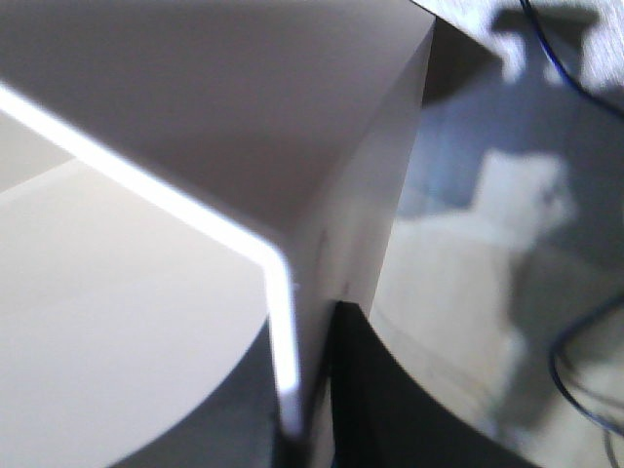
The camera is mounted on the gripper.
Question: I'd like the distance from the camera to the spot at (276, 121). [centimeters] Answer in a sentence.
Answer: The range from the camera to the spot at (276, 121) is 11.7 cm.

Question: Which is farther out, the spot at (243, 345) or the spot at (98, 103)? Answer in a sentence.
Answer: Comparing the spot at (243, 345) with the spot at (98, 103), the object at greater depth is the spot at (243, 345).

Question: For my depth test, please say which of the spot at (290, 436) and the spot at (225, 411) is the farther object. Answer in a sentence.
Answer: Of the spot at (290, 436) and the spot at (225, 411), the more remote from the camera is the spot at (290, 436).

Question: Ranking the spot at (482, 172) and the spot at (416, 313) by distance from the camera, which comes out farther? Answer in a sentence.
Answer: Measured from the camera, the farther of the spot at (482, 172) and the spot at (416, 313) is the spot at (416, 313).

